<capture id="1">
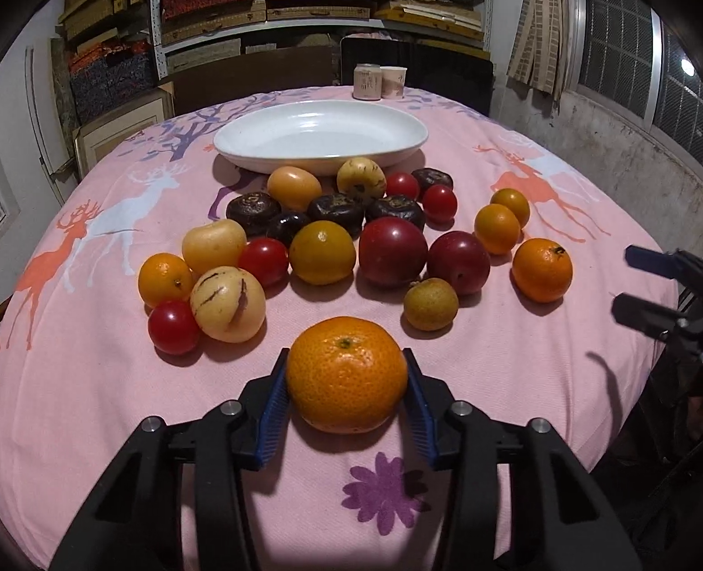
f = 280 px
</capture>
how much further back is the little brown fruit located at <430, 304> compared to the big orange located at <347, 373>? 5 cm
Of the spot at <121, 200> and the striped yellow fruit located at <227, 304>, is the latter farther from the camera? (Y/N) N
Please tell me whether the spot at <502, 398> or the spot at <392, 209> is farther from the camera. the spot at <392, 209>
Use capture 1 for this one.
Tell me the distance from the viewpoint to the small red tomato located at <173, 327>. 12 cm
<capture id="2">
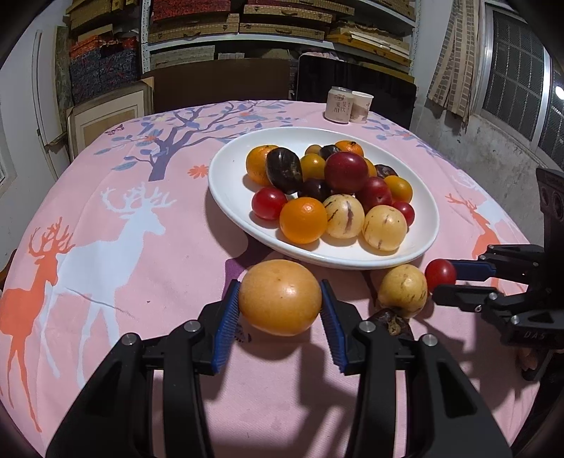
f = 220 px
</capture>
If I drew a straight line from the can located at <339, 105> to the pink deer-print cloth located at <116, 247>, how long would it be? 52 cm
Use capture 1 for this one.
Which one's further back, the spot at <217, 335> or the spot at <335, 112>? the spot at <335, 112>
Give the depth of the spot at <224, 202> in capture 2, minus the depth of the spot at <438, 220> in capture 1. -4 cm
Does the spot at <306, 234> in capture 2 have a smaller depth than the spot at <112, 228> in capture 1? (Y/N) Y
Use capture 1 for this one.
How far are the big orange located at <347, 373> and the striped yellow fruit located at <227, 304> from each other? 7 cm
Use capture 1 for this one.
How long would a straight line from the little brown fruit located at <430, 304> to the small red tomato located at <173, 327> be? 13 cm
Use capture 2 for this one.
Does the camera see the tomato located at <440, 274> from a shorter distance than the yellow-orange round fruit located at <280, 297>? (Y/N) N
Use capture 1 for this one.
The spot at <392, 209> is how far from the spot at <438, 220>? 5 cm
